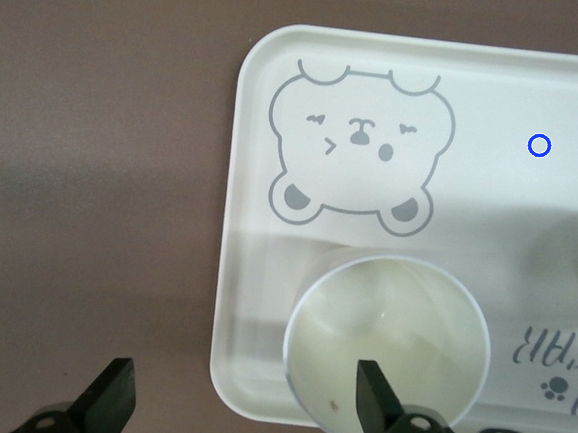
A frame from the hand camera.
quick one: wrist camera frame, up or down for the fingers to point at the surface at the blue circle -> Up
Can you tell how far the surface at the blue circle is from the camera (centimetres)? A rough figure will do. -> 21 cm
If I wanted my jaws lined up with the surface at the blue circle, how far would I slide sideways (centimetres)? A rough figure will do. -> 16 cm to the right
